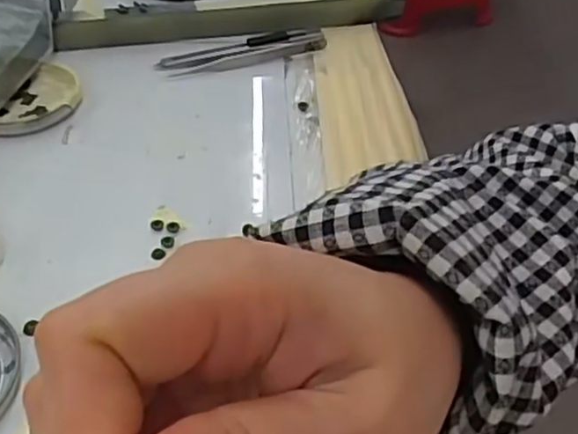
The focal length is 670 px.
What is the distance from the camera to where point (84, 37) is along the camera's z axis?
50.0 cm

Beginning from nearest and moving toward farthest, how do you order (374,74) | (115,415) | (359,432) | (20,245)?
(115,415), (359,432), (20,245), (374,74)

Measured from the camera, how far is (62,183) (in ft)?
1.281

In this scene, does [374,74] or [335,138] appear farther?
[374,74]

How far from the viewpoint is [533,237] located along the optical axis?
0.244 meters

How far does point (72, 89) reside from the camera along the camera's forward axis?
17.90 inches

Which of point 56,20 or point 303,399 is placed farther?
point 56,20

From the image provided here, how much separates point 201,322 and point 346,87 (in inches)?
13.87

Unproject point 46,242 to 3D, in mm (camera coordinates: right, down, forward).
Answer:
(-132, 14, 359)

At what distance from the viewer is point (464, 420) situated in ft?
0.628

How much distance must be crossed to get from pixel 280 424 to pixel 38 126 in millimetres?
339

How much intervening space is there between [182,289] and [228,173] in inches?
10.56

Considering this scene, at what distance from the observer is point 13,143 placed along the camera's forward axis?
0.414 metres

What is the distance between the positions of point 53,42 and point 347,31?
0.757 ft

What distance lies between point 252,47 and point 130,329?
40.0 cm

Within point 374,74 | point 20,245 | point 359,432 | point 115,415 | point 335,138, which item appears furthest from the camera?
point 374,74

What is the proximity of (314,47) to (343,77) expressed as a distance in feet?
0.164

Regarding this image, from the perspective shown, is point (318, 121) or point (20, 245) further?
point (318, 121)

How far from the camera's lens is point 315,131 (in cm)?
43.3

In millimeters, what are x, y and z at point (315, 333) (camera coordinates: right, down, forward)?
(6, 25, 149)

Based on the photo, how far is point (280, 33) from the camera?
1.680 ft

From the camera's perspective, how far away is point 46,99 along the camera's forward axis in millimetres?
454

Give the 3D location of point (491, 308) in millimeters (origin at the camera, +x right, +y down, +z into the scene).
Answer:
(52, 24, 179)
